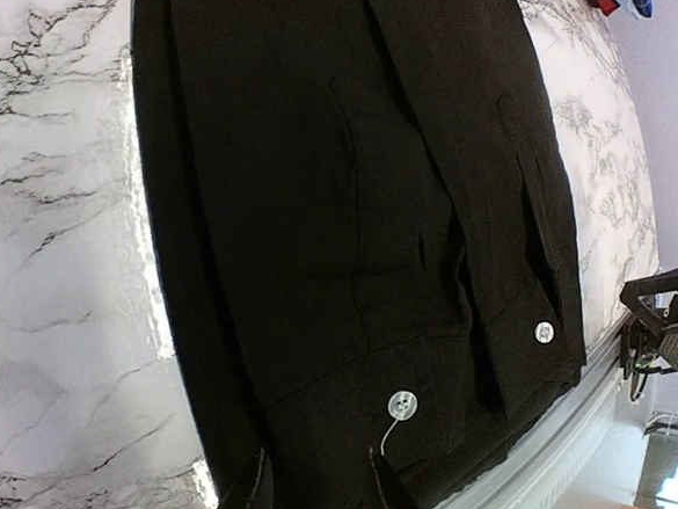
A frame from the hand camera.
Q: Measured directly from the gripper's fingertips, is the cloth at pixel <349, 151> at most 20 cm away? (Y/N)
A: Y
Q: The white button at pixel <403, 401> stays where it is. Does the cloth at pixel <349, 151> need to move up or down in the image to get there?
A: down
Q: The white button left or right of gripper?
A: right
